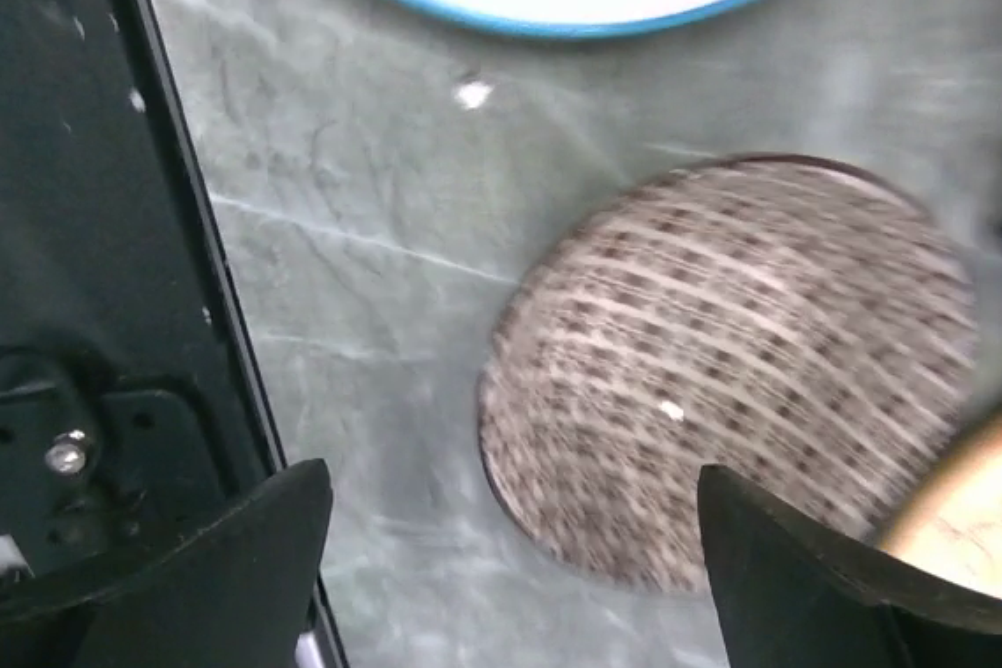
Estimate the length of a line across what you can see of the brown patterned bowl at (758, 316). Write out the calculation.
True span ~ 11.5 cm
Edge pixels: (483, 449), (969, 288)
Span in pixels = sqrt((969 - 483)**2 + (449 - 288)**2) = 512 px
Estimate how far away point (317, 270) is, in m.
0.197
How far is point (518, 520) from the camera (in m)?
0.172
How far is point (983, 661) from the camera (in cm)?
5.4
